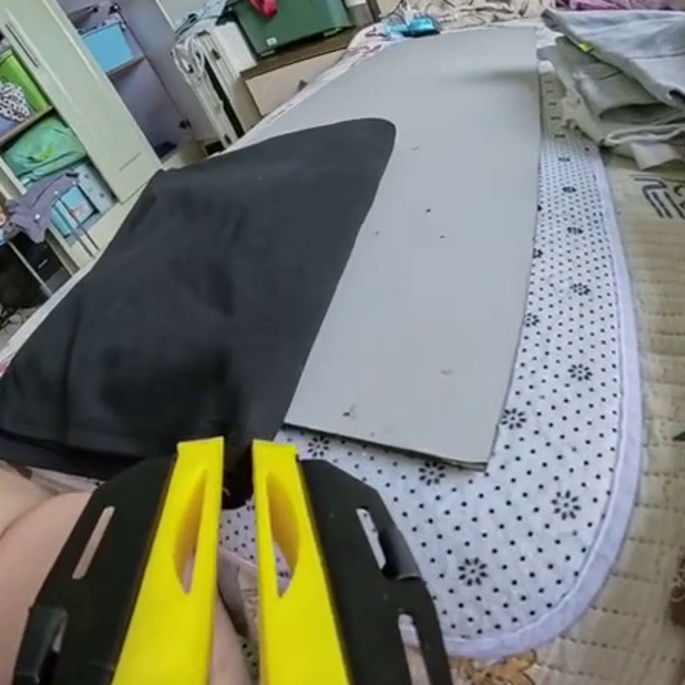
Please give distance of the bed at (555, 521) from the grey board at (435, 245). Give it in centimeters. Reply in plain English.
Roughly 21.7cm in a straight line.
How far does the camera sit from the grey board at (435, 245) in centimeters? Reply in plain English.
About 32.9cm.
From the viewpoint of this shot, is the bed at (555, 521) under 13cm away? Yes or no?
no
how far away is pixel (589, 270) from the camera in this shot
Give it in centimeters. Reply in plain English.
I'd estimate 28.1cm.
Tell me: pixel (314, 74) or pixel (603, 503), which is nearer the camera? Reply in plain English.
That would be pixel (603, 503).
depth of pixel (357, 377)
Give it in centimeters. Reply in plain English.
Estimated at 24.7cm.
